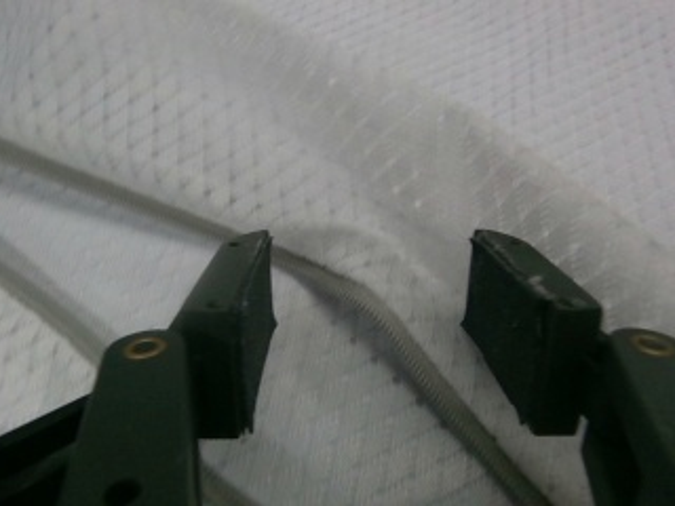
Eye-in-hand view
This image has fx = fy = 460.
deeper object, the spot at pixel (163, 281) vs the spot at pixel (87, 207):
The spot at pixel (87, 207).
line length the spot at pixel (34, 218) to the spot at pixel (163, 281):
0.065 m.
the spot at pixel (34, 218) camera depth:
0.139 m.
